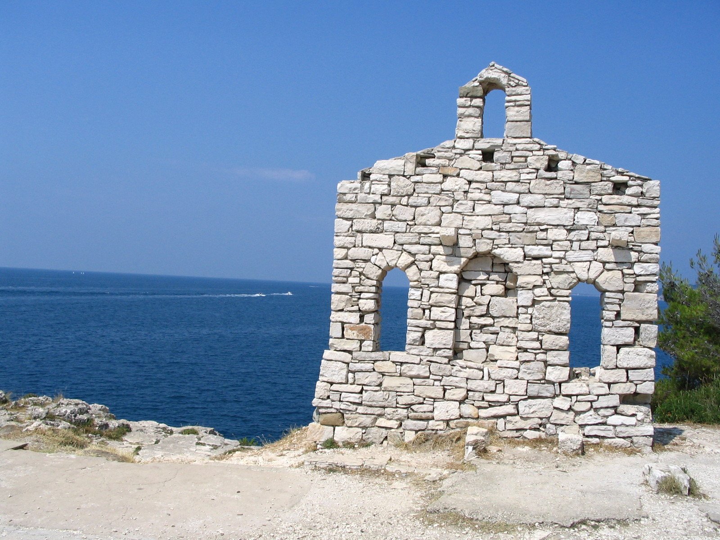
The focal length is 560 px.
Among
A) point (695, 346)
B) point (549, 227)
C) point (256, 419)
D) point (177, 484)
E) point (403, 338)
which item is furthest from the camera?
point (403, 338)

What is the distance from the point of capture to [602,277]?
8.42 metres

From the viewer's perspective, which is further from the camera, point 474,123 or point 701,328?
point 701,328

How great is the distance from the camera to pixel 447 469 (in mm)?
7633

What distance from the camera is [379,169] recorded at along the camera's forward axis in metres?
8.94

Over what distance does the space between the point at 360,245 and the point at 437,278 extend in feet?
4.32

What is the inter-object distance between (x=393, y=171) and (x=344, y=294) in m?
2.10

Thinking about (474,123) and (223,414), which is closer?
(474,123)

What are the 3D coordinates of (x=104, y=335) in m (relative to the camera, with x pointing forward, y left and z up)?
(43.50, 19.79, -5.07)

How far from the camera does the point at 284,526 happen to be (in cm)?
604

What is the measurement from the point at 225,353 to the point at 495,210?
31.3 meters

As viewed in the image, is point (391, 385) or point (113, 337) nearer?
point (391, 385)

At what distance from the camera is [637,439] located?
8.41m

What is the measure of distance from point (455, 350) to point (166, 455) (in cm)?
531

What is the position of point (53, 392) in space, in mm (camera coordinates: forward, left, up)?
(23047, 12573, -5035)

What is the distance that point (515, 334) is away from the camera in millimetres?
8750

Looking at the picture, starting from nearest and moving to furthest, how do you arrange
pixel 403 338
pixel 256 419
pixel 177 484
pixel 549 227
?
pixel 177 484 < pixel 549 227 < pixel 256 419 < pixel 403 338

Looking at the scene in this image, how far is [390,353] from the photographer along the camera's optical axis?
884 centimetres

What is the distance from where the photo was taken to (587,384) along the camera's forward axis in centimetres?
849

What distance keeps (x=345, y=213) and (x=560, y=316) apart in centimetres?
365

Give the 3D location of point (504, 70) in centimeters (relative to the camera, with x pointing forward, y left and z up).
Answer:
(886, -228, 315)

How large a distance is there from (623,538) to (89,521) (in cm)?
562

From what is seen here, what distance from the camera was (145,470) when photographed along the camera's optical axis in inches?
302
